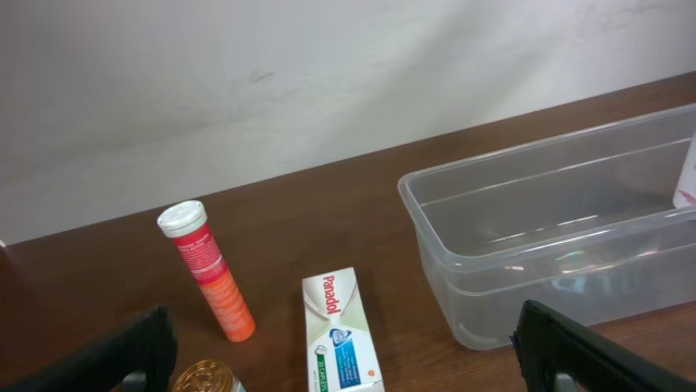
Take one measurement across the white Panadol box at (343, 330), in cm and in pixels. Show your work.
Real size: about 4.8 cm
Opposite edges: (306, 334), (367, 329)
Apparent size = sqrt((367 - 306)^2 + (334 - 329)^2) = 61 px
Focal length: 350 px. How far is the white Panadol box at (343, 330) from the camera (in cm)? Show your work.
Distance from the camera = focal length * real size / apparent size = 350 * 4.8 / 61 = 27.5 cm
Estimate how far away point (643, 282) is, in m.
0.240
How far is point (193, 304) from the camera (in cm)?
37.8
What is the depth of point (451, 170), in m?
0.314
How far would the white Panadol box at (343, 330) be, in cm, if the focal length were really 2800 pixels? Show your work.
Distance from the camera = focal length * real size / apparent size = 2800 * 4.8 / 61 = 220.3 cm
